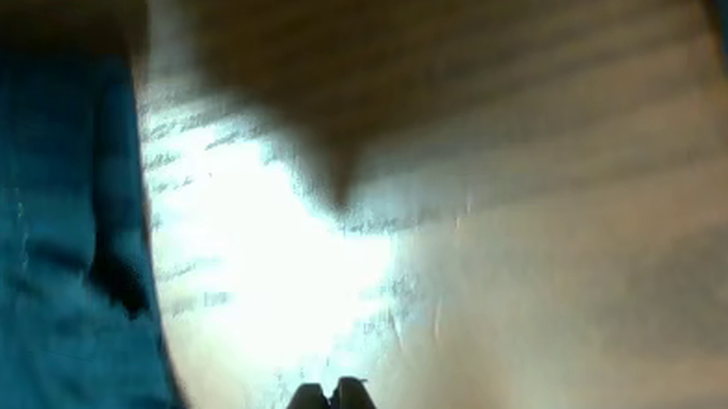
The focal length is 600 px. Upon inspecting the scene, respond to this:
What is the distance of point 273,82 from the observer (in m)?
0.10

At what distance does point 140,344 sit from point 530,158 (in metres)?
0.09

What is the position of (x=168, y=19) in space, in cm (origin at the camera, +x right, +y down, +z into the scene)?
(-3.1, -2.9, 9.3)

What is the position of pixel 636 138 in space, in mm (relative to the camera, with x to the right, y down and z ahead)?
(48, -12, 109)

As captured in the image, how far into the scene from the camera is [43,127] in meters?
0.10

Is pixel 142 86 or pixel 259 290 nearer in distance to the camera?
pixel 142 86

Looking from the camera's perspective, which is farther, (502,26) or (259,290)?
(259,290)

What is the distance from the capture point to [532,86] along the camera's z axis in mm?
103

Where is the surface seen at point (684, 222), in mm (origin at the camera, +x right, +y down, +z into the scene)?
(61, 3, 119)

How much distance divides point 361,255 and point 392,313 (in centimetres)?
1.7

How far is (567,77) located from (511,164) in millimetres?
18

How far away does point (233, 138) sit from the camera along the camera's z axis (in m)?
0.10

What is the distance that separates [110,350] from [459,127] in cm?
8.7

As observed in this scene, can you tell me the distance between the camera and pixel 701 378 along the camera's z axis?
5.59 inches

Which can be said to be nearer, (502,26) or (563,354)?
(502,26)

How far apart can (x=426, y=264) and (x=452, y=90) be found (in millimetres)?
36

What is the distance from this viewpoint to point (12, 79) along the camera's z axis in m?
0.10

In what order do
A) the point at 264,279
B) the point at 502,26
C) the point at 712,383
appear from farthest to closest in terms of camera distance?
the point at 712,383 > the point at 264,279 > the point at 502,26

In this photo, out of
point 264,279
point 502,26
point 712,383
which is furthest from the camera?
point 712,383

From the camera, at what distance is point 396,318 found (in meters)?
0.13

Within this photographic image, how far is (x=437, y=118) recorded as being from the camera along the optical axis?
104 mm

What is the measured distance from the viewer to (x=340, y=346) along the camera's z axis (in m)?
0.13
